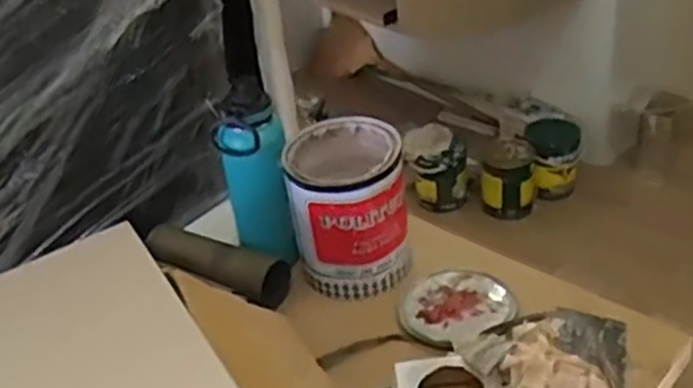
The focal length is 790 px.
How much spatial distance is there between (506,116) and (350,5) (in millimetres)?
683

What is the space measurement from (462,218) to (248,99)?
1.493 m

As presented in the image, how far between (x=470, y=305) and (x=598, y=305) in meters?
0.211

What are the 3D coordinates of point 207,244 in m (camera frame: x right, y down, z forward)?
(-0.201, 0.074, 1.151)

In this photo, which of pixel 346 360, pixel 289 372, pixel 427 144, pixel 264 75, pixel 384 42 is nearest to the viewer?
pixel 289 372

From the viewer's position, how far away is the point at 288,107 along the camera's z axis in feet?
4.274

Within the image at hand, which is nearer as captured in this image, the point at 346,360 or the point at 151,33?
the point at 346,360

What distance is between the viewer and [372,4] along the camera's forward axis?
239.3cm

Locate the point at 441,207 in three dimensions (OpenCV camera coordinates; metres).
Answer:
(0.289, 0.042, 2.416)

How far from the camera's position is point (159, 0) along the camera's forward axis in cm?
107.7

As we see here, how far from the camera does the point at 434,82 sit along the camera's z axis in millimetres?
2932

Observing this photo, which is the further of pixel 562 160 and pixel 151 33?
pixel 562 160

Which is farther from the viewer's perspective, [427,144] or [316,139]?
[427,144]

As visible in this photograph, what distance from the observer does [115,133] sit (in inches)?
55.32

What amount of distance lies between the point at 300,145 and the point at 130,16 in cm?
28.6

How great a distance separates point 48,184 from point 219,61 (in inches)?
12.18

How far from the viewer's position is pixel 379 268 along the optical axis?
42.40 inches

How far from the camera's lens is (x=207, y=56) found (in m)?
1.188

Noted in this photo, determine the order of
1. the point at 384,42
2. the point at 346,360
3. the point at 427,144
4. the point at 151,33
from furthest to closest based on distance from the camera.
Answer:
1. the point at 384,42
2. the point at 427,144
3. the point at 151,33
4. the point at 346,360

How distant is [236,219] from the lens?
112.7 centimetres

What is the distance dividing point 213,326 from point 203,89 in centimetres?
50.7

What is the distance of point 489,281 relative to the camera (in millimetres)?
1086

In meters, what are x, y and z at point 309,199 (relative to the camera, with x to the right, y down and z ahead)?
(-0.047, 0.008, 1.014)
